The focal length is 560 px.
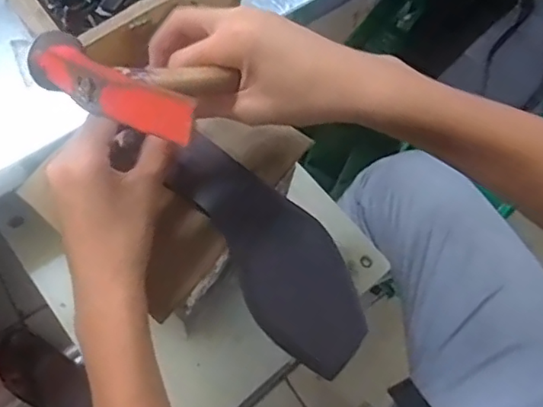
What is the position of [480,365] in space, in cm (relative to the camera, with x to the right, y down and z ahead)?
(19.2, 14.8, 56.8)

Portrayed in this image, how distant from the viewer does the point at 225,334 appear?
0.543 meters

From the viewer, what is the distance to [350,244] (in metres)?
0.581

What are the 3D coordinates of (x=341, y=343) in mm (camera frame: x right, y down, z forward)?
(50, 102, 441)

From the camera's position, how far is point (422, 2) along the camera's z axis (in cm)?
84.3

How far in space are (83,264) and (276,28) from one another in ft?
0.613

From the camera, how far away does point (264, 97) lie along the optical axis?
34.4 centimetres

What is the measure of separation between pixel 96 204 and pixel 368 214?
449 mm

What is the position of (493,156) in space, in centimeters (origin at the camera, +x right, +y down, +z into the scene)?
(13.8, -3.1, 36.6)

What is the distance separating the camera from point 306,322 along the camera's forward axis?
43.4 cm

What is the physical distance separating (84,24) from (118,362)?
11.01 inches

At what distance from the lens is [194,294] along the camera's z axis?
40.2cm

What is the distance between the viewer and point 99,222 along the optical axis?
1.125ft

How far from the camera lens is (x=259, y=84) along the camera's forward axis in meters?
0.342

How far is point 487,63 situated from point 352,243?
0.345 m

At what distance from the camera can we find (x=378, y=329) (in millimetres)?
1191

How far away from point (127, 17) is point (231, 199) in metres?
0.174

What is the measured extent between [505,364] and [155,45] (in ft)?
1.432

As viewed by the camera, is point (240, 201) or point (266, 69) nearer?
point (266, 69)
